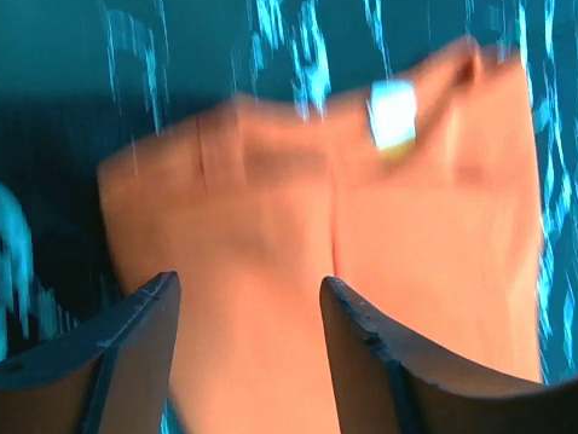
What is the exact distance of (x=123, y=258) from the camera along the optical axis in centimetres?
14.4

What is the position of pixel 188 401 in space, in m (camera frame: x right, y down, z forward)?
(-0.035, 0.064, 0.160)

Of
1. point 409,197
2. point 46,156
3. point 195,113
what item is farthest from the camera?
point 409,197

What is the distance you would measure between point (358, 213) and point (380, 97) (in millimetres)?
54

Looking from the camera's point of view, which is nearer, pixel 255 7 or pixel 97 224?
pixel 97 224

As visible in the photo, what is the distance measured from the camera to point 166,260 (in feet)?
0.498

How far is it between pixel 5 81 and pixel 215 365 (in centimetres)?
11.1

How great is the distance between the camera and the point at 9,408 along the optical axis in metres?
0.047

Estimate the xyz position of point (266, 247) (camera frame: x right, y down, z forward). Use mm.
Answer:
(-8, 11, 172)

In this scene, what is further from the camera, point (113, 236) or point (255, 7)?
point (255, 7)

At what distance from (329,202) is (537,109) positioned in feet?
0.622

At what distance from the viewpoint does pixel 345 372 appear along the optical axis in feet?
0.395

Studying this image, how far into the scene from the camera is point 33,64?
12.7 cm

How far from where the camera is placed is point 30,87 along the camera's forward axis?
127 millimetres

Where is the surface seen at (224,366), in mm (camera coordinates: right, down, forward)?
(-23, 54, 167)

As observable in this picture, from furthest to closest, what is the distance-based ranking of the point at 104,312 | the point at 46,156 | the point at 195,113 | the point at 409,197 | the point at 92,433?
the point at 409,197
the point at 195,113
the point at 46,156
the point at 104,312
the point at 92,433

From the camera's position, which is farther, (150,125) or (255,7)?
(255,7)

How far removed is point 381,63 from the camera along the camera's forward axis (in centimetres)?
21.6

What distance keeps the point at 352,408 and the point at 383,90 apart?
0.492ft

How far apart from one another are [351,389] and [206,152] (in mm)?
90

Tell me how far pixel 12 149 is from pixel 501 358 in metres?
0.273

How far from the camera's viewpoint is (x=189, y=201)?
15.5cm

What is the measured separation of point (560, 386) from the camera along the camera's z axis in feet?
0.137
